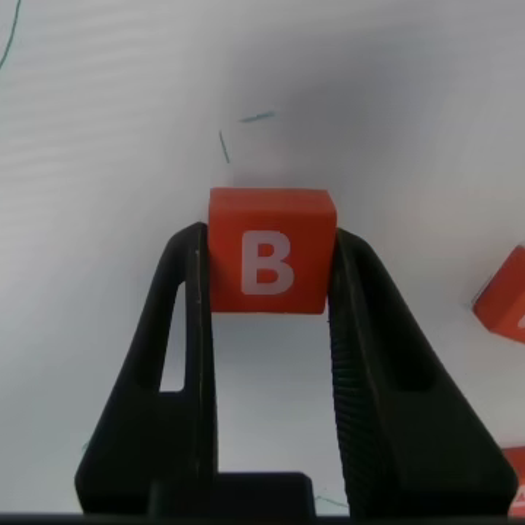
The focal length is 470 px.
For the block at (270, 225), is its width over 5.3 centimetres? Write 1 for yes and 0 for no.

0

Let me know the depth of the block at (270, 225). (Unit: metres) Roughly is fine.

0.11

